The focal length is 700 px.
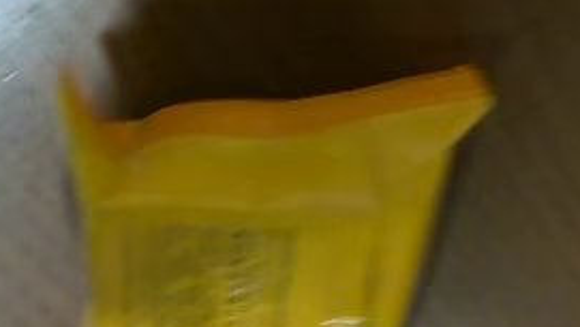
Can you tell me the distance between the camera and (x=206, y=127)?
0.10 meters

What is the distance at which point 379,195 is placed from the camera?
0.09 meters

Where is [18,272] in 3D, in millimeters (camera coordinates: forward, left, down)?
(127, 51, 20)

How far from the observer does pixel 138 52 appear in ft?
0.34

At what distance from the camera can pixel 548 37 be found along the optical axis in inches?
4.15

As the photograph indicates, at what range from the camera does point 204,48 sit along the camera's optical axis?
0.10m

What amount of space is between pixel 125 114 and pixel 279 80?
25mm

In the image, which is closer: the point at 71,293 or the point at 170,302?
the point at 170,302

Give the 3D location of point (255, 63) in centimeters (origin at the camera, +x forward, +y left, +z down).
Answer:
(10.6, 0.5, -1.6)

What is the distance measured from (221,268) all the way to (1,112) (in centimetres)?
4.7

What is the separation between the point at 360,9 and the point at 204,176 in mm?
34

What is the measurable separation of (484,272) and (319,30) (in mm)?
56

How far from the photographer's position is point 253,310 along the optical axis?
0.318ft

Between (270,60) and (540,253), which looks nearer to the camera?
(270,60)

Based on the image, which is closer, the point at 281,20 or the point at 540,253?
the point at 281,20

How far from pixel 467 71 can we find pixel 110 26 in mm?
54

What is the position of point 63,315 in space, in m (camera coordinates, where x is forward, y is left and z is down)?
(0.133, 0.044, 0.029)

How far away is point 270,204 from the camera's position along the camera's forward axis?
0.09m

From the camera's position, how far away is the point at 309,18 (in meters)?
0.10

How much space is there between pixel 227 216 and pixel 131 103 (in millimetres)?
31

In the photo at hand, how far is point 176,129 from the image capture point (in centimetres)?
9.8
